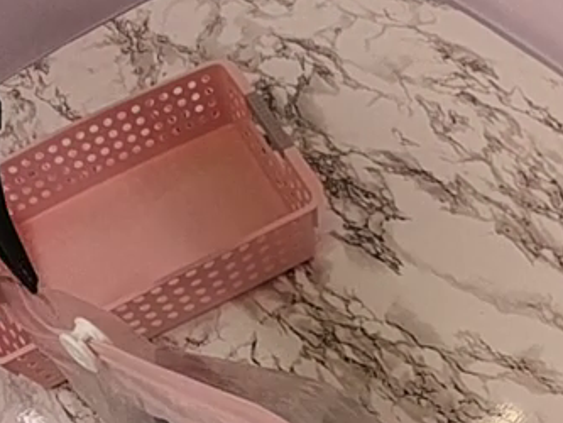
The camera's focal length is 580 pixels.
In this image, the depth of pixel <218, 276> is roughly 17.8 in.
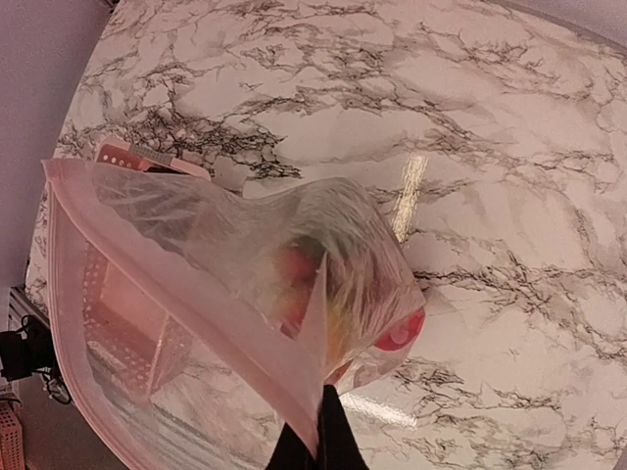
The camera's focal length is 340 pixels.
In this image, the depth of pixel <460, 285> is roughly 13.4 in.
